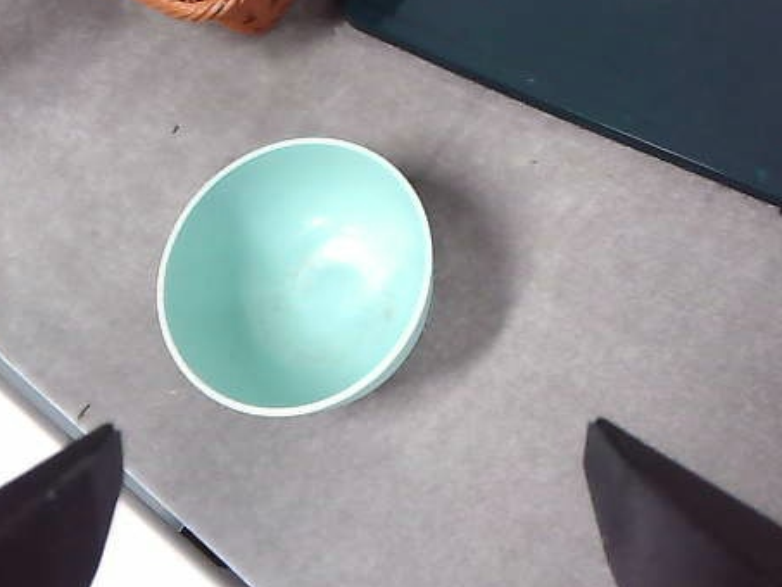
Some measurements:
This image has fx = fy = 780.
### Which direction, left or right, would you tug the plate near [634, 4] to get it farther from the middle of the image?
right

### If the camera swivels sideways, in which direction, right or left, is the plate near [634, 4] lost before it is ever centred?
left

